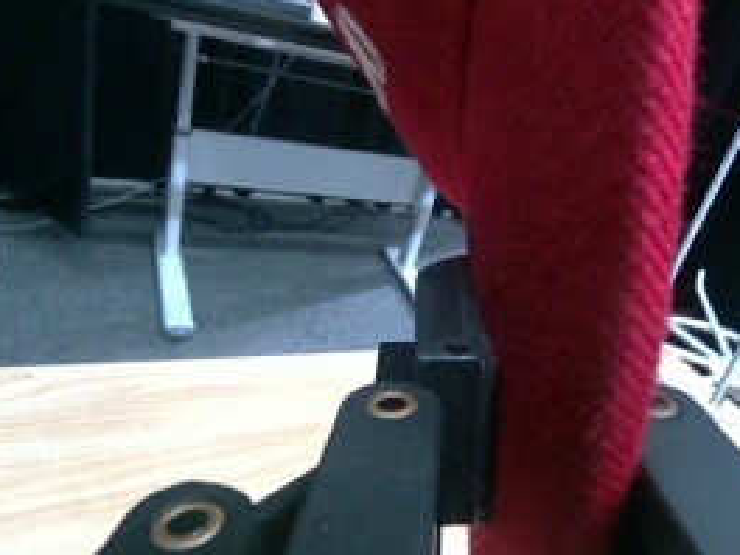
Q: Find the depth of the surface at (592, 348).
A: Approx. 0.064 m
Q: The red fabric @ (578, 234) — depth?
A: Approx. 0.063 m
Q: From the surface at (424, 444), how far is the red fabric @ (578, 234)?
A: Approx. 0.028 m
Q: Q: distance between the surface at (354, 217) and the surface at (595, 483)?
A: Approx. 2.286 m
